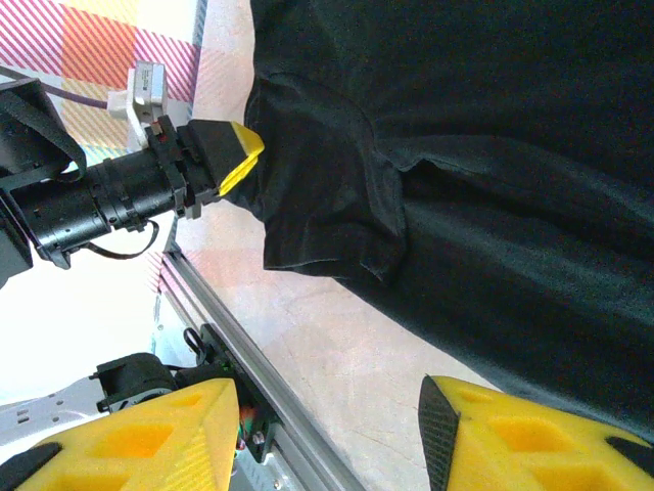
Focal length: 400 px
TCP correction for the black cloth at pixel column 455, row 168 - Right by 7.8 cm / up by 0.8 cm
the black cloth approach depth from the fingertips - 17.0 cm
